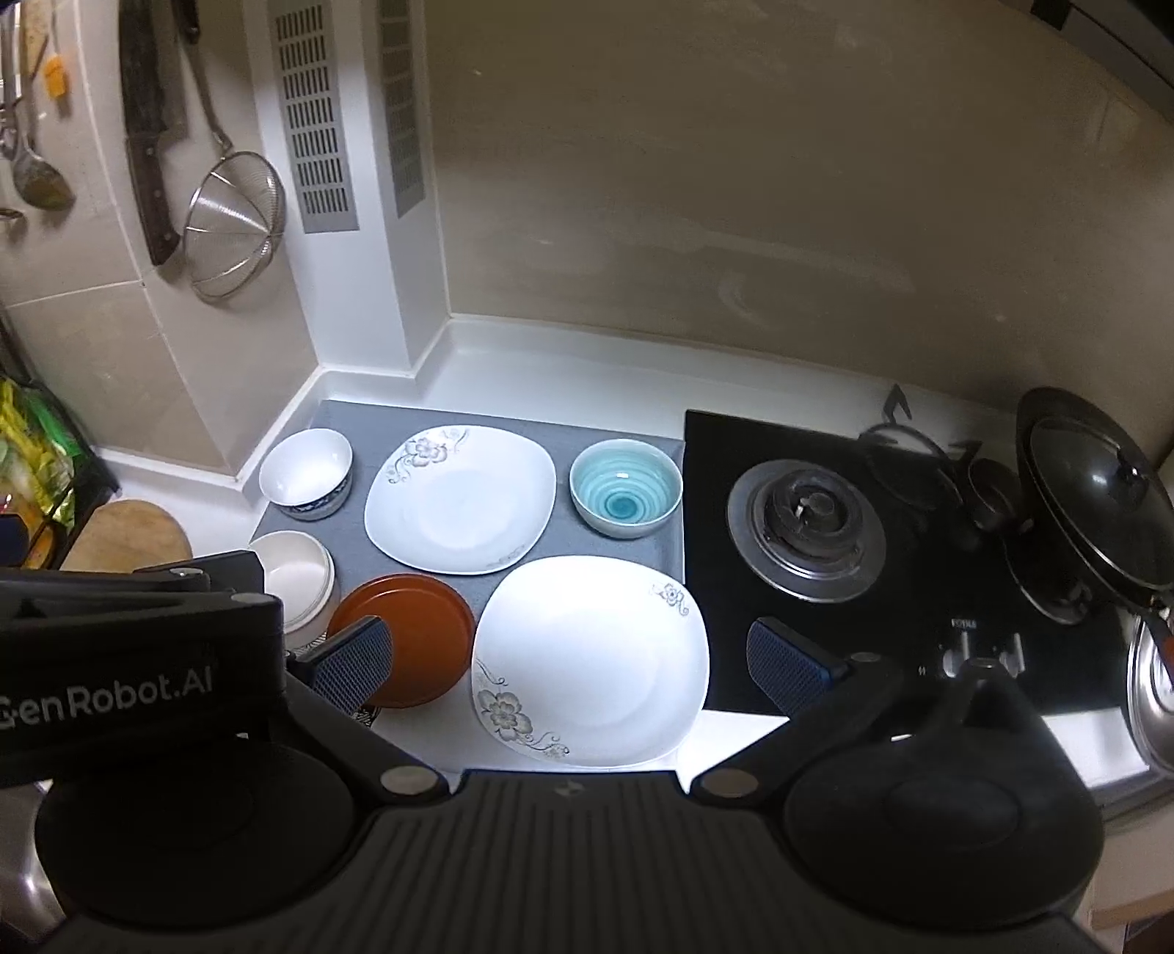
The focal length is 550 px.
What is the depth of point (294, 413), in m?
0.65
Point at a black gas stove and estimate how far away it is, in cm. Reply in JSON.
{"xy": [808, 525], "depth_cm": 56.2}
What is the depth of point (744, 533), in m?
0.59
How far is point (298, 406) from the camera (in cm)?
65.6
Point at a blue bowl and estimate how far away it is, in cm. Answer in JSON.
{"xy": [626, 489], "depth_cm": 62.5}
